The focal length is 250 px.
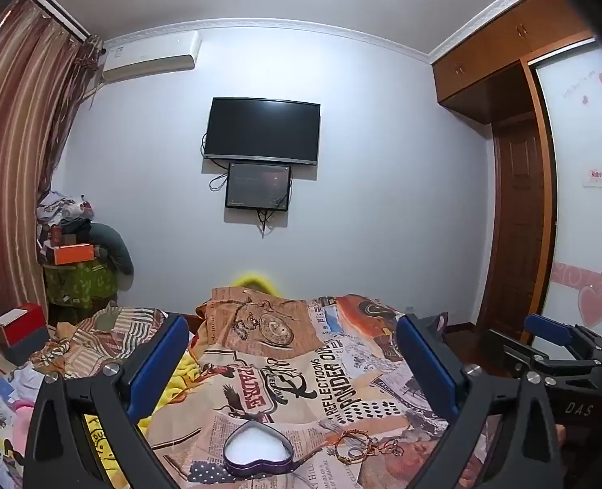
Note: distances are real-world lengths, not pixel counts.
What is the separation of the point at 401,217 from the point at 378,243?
0.271 meters

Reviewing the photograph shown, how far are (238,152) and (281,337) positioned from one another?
3.811ft

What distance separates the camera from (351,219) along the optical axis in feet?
5.535

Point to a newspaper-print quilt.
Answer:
(332,374)

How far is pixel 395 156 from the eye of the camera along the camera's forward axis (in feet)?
5.528

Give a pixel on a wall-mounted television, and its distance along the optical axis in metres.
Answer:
(262, 130), 1.464 metres

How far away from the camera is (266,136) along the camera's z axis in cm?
147.3

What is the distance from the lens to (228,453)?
0.252 meters

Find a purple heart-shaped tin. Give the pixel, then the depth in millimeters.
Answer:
(257, 447), 272 millimeters

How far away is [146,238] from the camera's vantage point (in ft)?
4.901

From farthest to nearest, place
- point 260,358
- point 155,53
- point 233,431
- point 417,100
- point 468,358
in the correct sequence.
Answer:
point 417,100, point 468,358, point 155,53, point 260,358, point 233,431

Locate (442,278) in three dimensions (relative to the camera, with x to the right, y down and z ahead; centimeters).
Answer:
(120.9, 28.9, 186.9)

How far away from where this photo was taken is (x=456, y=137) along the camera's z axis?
68.76 inches

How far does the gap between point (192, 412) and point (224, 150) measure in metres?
1.452

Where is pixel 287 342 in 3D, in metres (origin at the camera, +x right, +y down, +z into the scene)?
(-0.041, 0.318, 0.766)

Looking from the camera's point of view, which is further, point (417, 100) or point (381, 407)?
point (417, 100)

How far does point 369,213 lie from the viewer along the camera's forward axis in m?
1.702

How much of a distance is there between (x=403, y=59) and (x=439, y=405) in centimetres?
242.9

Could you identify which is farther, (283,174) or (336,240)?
(336,240)

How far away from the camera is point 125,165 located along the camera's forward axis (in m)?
1.406
